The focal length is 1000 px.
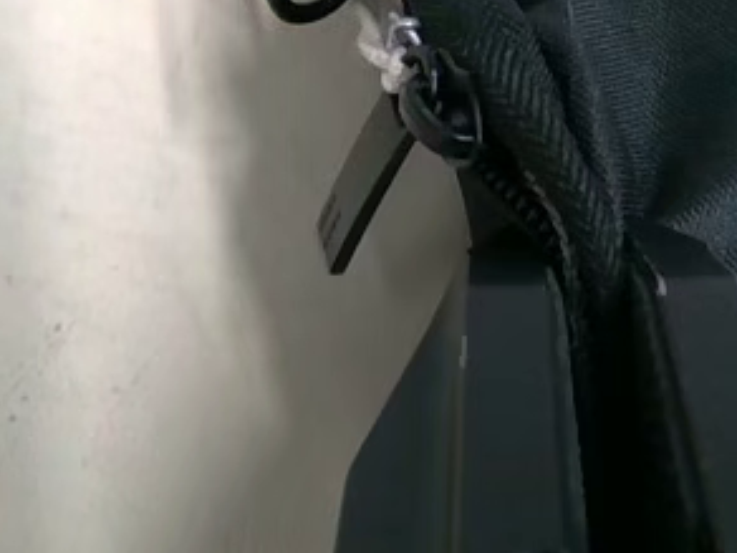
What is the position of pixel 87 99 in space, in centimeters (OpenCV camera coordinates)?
(-3.8, -2.4, 13.9)

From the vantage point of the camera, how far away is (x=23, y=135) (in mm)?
132

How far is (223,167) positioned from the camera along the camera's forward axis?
14.1cm

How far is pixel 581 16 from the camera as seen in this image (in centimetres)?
10.4

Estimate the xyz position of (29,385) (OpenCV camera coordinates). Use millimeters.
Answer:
(-36, 11, 114)

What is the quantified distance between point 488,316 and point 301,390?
5.7cm

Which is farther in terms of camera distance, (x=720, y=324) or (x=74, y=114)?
(x=74, y=114)

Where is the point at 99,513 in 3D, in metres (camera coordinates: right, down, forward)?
(-0.027, 0.024, 0.110)

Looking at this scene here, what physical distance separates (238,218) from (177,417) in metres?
0.030

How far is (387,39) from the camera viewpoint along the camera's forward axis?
10.0cm

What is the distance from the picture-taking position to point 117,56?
145mm

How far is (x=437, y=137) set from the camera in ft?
0.295

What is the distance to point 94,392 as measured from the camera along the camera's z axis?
0.383ft

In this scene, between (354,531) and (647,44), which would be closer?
(354,531)

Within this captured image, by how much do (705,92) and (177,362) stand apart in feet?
0.226

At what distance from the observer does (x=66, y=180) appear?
130 millimetres

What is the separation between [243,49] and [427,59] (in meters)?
0.067

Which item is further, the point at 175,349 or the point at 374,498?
the point at 175,349

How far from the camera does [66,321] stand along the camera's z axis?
12.0 cm

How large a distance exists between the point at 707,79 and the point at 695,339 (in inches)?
1.84
